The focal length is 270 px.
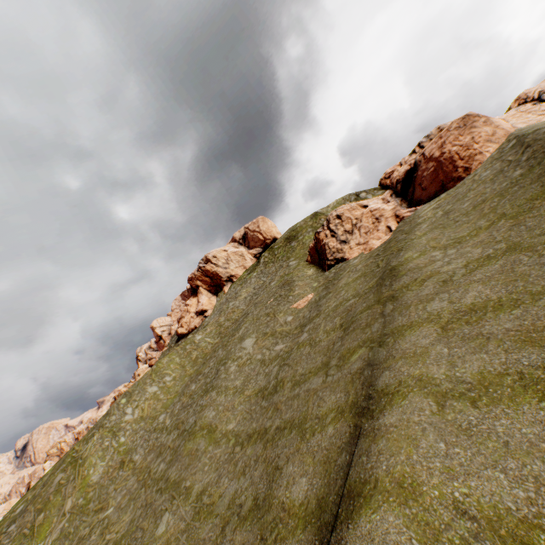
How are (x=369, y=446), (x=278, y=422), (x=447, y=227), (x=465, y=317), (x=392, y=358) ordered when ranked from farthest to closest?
1. (x=447, y=227)
2. (x=278, y=422)
3. (x=392, y=358)
4. (x=465, y=317)
5. (x=369, y=446)

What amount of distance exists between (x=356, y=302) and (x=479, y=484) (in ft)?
43.6

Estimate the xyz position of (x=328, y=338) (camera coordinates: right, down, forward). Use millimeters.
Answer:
(3454, 4087, 16875)

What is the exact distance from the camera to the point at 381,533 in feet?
16.7

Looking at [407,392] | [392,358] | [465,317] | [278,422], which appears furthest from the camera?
[278,422]

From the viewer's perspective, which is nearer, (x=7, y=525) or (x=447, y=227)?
(x=447, y=227)

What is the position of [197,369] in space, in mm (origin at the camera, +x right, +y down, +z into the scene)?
(-9066, 11627, 32781)

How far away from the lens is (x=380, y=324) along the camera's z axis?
1289cm

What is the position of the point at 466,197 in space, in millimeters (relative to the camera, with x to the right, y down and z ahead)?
(12886, -4956, 18125)

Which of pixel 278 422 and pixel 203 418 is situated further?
pixel 203 418

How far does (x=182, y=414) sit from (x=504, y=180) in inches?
1149

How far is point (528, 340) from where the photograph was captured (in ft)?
23.3

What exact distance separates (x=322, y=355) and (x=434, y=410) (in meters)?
8.82

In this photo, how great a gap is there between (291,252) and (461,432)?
148 feet

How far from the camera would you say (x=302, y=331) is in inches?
848

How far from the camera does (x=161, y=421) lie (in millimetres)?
26250

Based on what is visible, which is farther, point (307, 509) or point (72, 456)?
point (72, 456)

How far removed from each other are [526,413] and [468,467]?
174 centimetres

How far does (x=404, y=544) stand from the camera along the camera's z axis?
15.9 ft

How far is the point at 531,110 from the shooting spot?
128ft

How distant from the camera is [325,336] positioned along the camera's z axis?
17.4 metres

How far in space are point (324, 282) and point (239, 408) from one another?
49.7ft

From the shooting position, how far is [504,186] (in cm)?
1512
